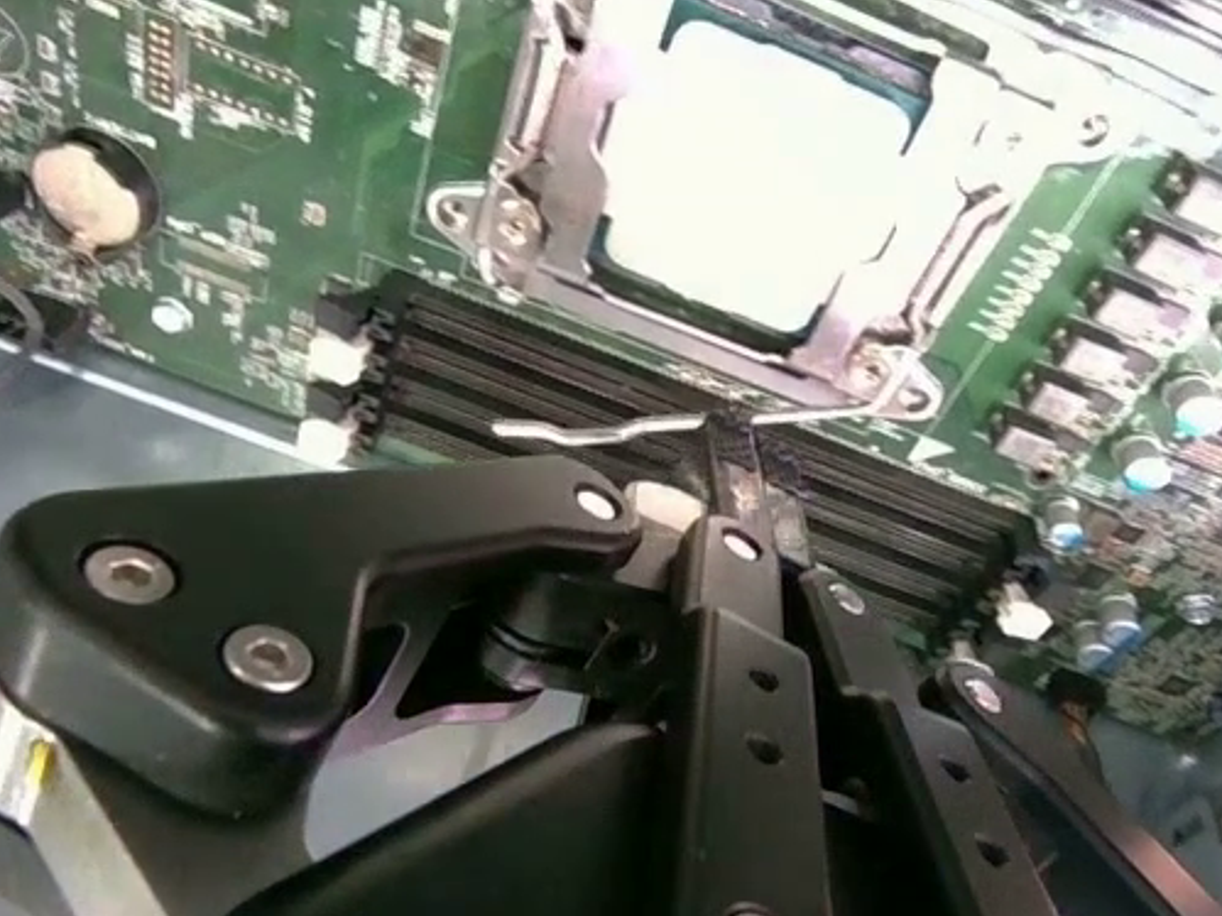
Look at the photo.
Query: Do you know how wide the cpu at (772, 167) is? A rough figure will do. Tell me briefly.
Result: About 5 centimetres.
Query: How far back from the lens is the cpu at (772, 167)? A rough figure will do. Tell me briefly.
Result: Estimated at 16 centimetres.
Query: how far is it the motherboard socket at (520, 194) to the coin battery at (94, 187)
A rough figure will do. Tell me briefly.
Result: Somewhere around 8 centimetres.
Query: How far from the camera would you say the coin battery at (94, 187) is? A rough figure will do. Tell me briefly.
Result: That's 18 centimetres.
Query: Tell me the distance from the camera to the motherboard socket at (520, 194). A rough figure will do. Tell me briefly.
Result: Estimated at 17 centimetres.
